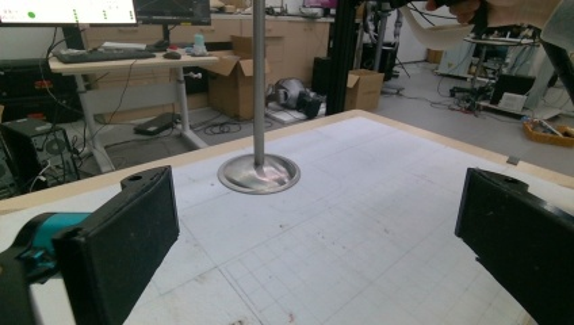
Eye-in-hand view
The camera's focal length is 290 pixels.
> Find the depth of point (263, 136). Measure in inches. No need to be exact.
20 in
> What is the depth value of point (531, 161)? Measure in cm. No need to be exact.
214 cm
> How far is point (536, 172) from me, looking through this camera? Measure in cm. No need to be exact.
61 cm
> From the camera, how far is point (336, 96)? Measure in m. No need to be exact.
1.75 m
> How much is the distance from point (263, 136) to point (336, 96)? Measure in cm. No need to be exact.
133 cm
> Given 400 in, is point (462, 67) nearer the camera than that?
Yep
